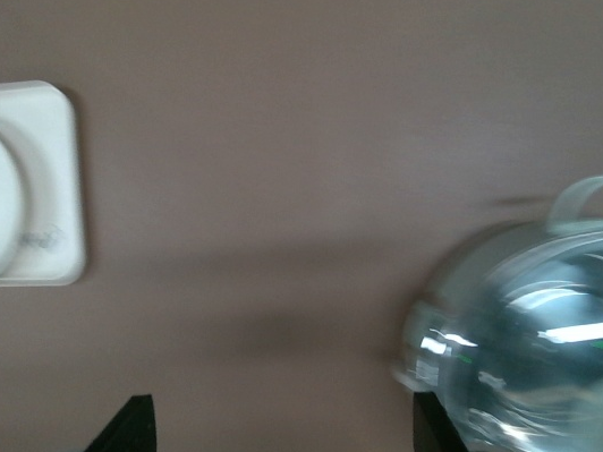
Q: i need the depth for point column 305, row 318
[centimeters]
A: It's 45.0 cm away.
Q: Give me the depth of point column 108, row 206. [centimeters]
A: 48.6 cm.
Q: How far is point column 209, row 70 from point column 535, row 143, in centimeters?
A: I get 32.4 cm.
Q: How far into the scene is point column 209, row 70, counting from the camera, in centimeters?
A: 45.3 cm from the camera.
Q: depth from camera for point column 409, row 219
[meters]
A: 0.423 m from the camera.
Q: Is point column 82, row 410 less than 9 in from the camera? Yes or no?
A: No
